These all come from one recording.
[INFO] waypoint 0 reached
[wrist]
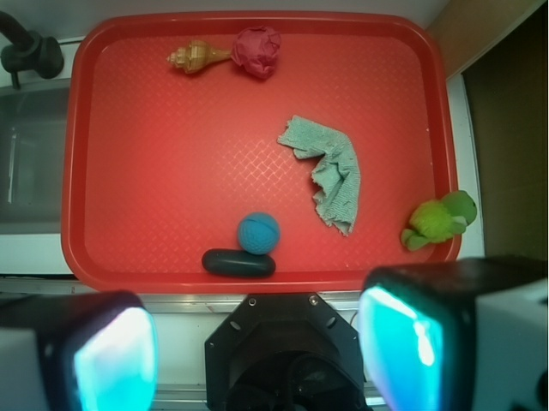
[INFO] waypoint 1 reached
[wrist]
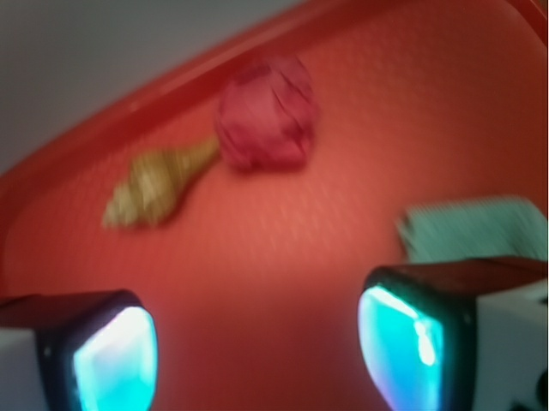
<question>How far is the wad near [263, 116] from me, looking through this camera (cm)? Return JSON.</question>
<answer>{"result_cm": 11.9}</answer>
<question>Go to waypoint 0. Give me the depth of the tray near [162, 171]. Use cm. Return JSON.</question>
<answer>{"result_cm": 29.5}</answer>
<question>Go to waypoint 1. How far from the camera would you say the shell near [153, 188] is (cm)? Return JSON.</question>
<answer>{"result_cm": 13.2}</answer>
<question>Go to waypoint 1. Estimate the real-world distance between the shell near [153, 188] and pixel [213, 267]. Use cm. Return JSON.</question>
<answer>{"result_cm": 4.9}</answer>
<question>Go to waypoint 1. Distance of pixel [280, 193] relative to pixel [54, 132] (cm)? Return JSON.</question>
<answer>{"result_cm": 14.2}</answer>
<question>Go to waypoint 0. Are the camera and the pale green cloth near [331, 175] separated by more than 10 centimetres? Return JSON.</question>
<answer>{"result": true}</answer>
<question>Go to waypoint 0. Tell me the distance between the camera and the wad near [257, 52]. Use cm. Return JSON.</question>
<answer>{"result_cm": 27.6}</answer>
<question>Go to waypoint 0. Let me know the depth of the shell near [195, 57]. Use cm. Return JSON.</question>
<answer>{"result_cm": 28.3}</answer>
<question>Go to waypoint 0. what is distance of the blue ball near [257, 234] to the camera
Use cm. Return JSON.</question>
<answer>{"result_cm": 26.5}</answer>
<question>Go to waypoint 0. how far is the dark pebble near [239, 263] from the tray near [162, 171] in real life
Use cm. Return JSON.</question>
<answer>{"result_cm": 12.6}</answer>
